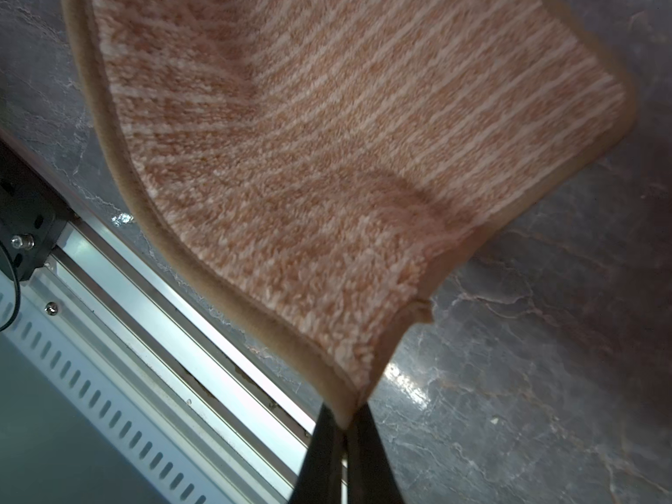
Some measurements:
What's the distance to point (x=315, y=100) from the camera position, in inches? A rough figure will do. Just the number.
7
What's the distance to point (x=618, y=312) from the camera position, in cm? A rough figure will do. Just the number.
17
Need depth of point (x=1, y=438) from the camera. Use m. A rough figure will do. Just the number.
0.25
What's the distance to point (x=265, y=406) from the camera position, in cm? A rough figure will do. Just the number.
21
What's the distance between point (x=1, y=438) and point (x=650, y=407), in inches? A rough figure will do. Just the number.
19
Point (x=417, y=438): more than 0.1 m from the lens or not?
Yes.
